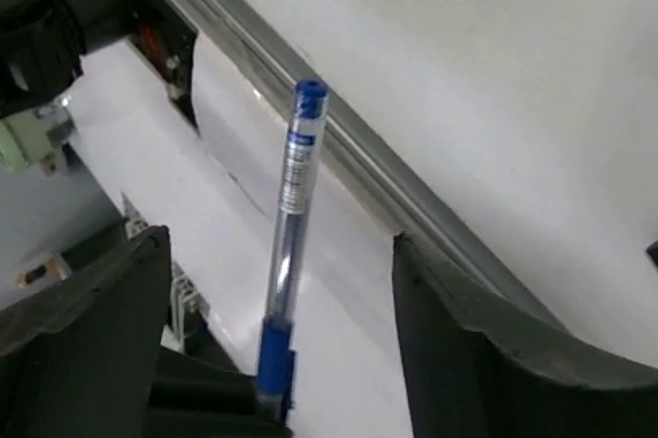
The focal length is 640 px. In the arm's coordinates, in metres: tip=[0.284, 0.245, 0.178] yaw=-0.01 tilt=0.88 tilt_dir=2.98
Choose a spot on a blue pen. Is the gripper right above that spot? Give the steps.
Blue pen: at (274, 380)
Going straight down, the gripper lands at: (643, 11)
Offset right in the picture ~ -0.015 m
Offset up in the picture ~ -0.097 m
Picture right, in the arm's axes = (cos(yaw), sin(yaw)) = (cos(-0.01), sin(-0.01)) = (1.000, -0.010)
Picture up, in the arm's axes = (-sin(yaw), cos(yaw)) = (0.010, 1.000)
Move = offset right * picture right + offset up * picture up = -0.015 * (1.000, -0.010) + (-0.097) * (0.010, 1.000) = (-0.016, -0.097) m
New position = tip + move = (0.284, 0.245) + (-0.016, -0.097) = (0.268, 0.148) m
Distance to move = sqrt((-0.016)**2 + (-0.097)**2) = 0.098 m
Lined up (within 0.02 m)? 0.098 >= 0.02, so no
